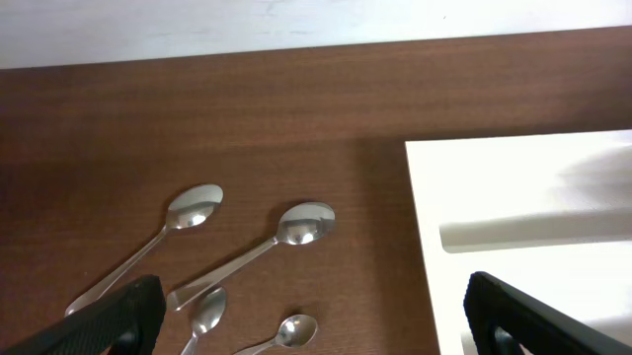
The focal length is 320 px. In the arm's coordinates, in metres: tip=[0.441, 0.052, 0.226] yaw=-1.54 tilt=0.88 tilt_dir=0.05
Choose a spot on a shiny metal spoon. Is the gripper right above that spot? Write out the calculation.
Shiny metal spoon: pixel (194, 205)
Where the gripper would land: (321, 312)
Gap right in the picture ≈ -0.137 m
Gap up in the picture ≈ 0.104 m
Picture right, in the arm's axes = (cos(yaw), sin(yaw)) = (cos(-1.54), sin(-1.54)) = (0.031, -1.000)
Picture up, in the arm's axes = (-sin(yaw), cos(yaw)) = (1.000, 0.031)
Move = gap right × picture right + gap up × picture up = -0.137 × (0.031, -1.000) + 0.104 × (1.000, 0.031) = (0.100, 0.140) m
Goal = tip + move = (0.441, 0.052) + (0.100, 0.140) = (0.541, 0.192) m
Length of the move = √(0.100² + 0.140²) = 0.172 m
Lined up (within 0.02 m)? 0.172 ≥ 0.02, so no
